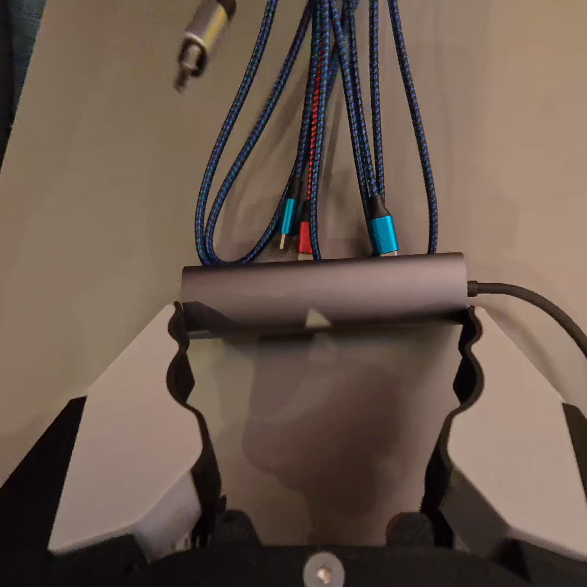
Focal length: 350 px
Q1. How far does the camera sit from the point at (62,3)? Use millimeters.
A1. 208 mm

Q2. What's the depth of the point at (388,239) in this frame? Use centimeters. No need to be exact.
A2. 14 cm

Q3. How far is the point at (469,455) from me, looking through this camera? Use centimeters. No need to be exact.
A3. 6 cm

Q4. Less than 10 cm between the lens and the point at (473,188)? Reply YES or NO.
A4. NO

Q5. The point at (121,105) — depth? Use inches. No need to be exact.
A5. 8 in

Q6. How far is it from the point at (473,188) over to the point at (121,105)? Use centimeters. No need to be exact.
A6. 17 cm

